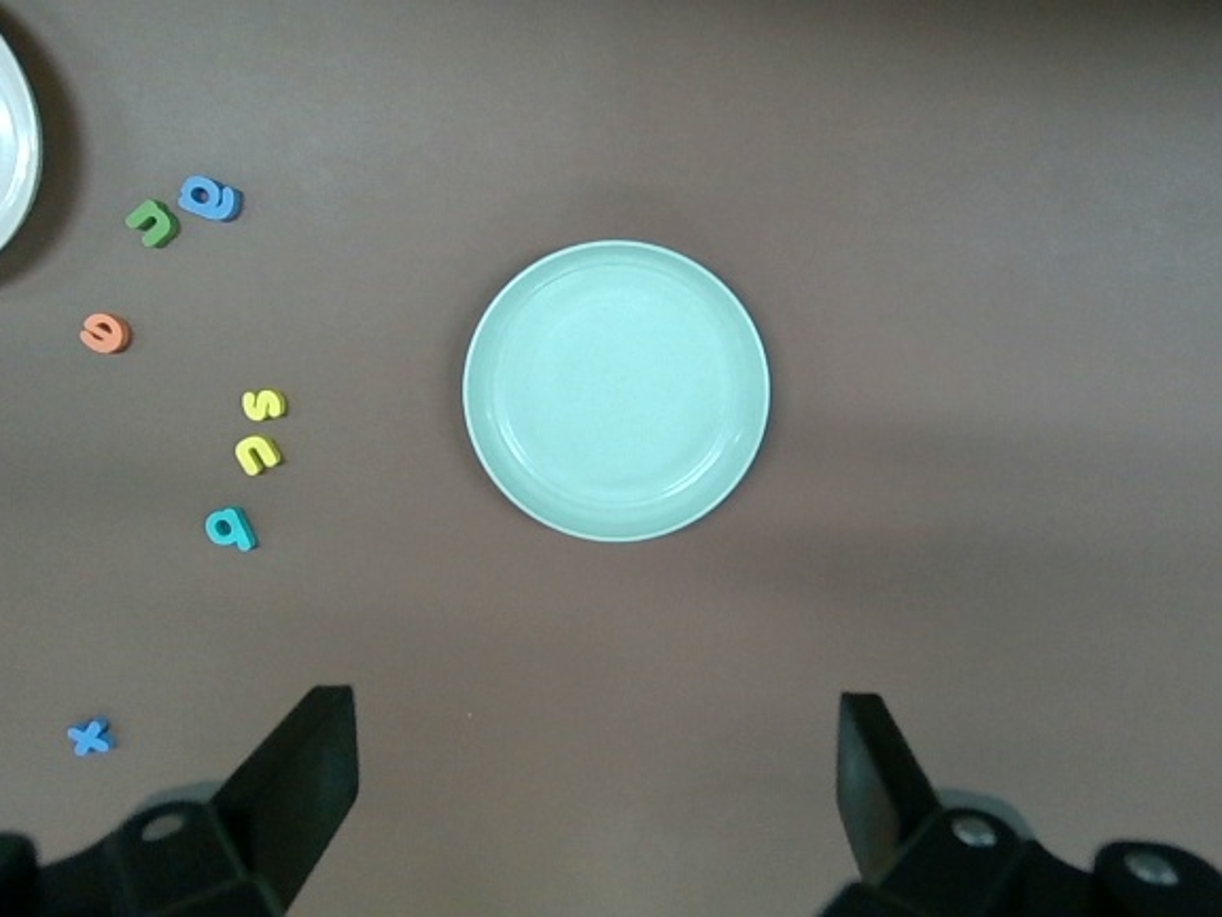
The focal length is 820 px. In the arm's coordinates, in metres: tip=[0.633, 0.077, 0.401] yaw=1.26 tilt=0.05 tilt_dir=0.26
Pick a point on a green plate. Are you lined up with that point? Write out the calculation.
Green plate: at (618, 385)
Going straight down, the gripper lands at: (622, 409)
Gap right in the image ≈ -0.002 m
Gap up in the image ≈ 0.017 m
Image right, in the arm's axes = (cos(yaw), sin(yaw)) = (cos(1.26), sin(1.26)) = (0.306, 0.952)
Image up, in the arm's axes = (-sin(yaw), cos(yaw)) = (-0.952, 0.306)
Move = gap right * image right + gap up * image up = -0.002 * (0.306, 0.952) + 0.017 * (-0.952, 0.306) = (-0.017, 0.003) m
Goal = tip + move = (0.633, 0.077) + (-0.017, 0.003) = (0.616, 0.080) m
Length of the move = sqrt((-0.017)^2 + 0.003^2) = 0.017 m
Lined up (within 0.02 m)? 0.017 < 0.02, so yes
